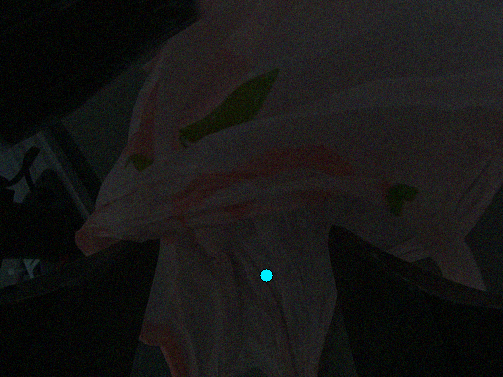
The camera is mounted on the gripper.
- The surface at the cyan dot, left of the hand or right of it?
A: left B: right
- B: right
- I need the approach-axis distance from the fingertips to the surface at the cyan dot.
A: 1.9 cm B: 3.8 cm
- A: 1.9 cm
